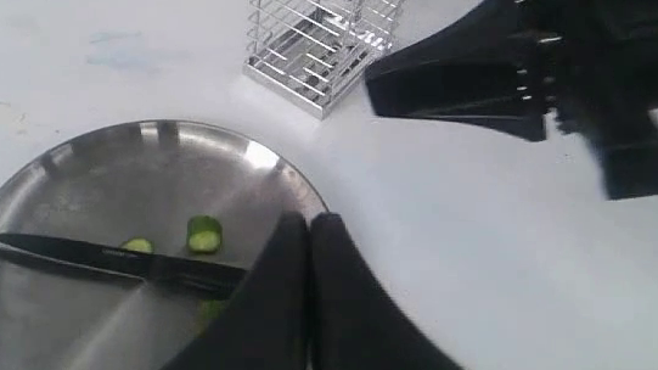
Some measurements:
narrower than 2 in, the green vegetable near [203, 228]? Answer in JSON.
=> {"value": true}
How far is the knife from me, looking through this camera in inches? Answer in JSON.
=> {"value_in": 16.8}
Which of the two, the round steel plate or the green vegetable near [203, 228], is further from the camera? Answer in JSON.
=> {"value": "green vegetable"}
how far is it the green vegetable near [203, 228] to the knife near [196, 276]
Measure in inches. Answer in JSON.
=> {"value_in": 1.4}
